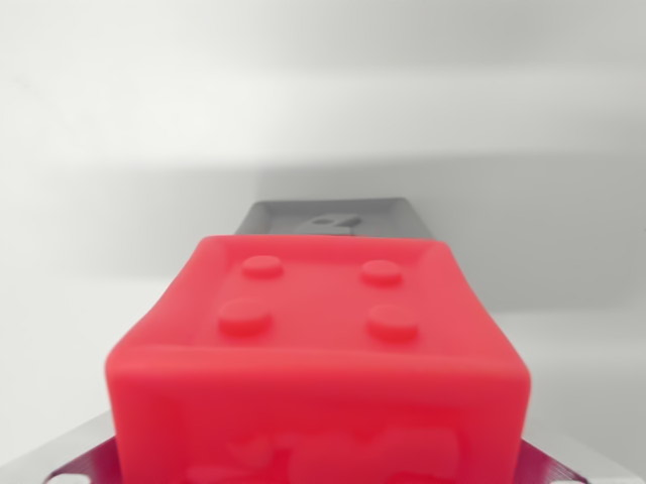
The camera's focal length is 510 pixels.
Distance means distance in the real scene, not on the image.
Measure how far pixel (71,338) and pixel (363,355) are from each other. Roughly is fine.
7 inches
Measure how far pixel (98,372) and pixel (64,147) are from each other.
A. 3 inches
B. 2 inches
A
Measure how far pixel (101,90) and pixel (256,294) are from each other.
A. 5 inches
B. 10 inches
C. 7 inches
D. 3 inches
A
Estimate depth: pixel (98,372).
A. 8 inches
B. 4 inches
A
What depth would a depth sensor at the camera report for pixel (363,355)?
A. 11 inches
B. 5 inches
C. 3 inches
C
Pixel (256,294) — depth? Roughly is fine.
3 inches
